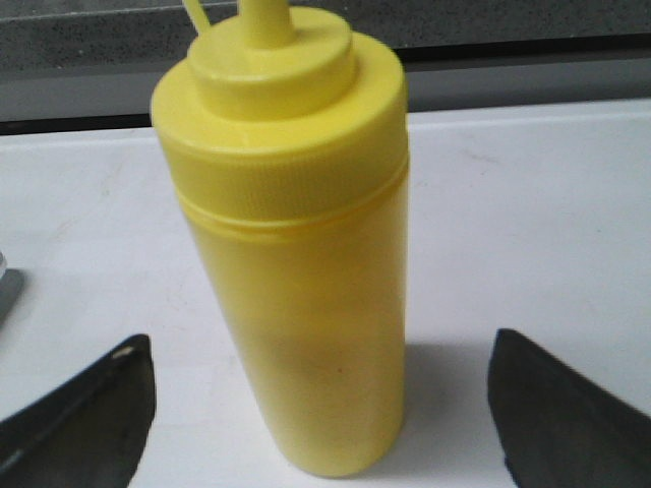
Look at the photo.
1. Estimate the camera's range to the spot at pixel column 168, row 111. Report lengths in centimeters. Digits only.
11.1
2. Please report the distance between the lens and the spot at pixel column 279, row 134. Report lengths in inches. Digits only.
4.0
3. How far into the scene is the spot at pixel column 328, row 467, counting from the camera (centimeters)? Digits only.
20.2
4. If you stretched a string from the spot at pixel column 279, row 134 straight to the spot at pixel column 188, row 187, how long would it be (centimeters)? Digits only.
2.5
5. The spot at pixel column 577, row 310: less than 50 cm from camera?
Yes.
